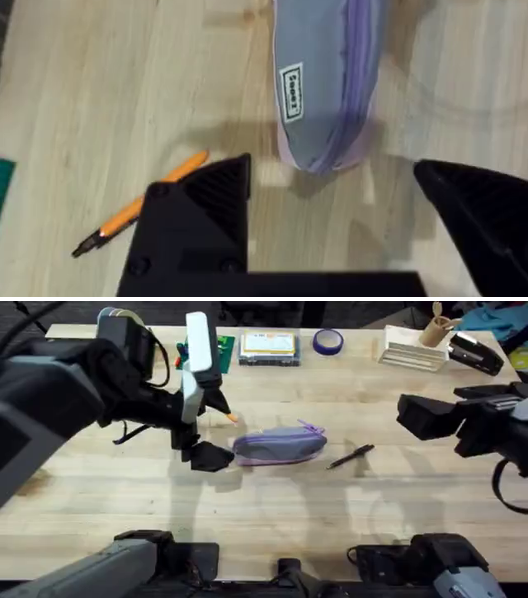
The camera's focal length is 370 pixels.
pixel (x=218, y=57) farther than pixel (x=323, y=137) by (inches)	3.3
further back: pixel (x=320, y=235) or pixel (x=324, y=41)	pixel (x=320, y=235)
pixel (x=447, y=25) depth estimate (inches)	12.3
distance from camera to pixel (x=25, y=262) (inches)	12.6
